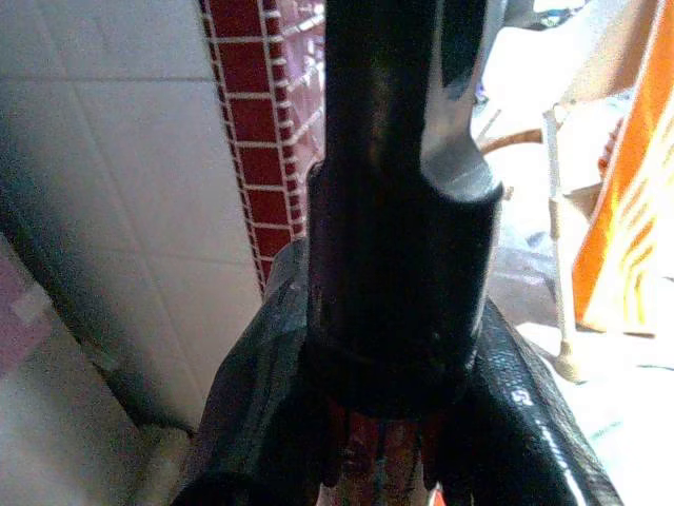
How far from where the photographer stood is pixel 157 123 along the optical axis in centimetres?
46.4

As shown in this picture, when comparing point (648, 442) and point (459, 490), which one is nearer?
point (459, 490)

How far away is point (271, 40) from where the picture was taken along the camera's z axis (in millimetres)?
378

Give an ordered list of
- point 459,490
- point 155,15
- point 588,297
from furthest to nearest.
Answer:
point 588,297 → point 155,15 → point 459,490

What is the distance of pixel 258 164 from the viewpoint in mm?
455

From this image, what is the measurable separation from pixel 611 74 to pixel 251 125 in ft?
2.615

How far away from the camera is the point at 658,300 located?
115.5cm

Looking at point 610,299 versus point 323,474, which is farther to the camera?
point 610,299

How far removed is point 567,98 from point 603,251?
0.355 m

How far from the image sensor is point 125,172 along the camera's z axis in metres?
0.519

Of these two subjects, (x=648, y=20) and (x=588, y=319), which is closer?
(x=648, y=20)

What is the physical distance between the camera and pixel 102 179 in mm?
536

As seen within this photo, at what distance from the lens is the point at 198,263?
58.3cm

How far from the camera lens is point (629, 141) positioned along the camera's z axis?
2.774 ft

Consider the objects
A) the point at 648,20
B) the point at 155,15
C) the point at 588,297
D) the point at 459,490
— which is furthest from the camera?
the point at 588,297

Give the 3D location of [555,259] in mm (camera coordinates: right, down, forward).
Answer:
(492, 20, 968)

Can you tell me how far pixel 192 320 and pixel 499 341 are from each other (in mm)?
668

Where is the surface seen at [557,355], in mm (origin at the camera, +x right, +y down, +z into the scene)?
(527, 253, 1026)

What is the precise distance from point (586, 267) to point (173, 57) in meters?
0.981

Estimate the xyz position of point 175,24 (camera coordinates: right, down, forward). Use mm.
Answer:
(-151, -208, 392)

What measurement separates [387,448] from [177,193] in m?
0.507

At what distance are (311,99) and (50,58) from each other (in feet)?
0.908

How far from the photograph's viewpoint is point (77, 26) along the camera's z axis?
0.420m
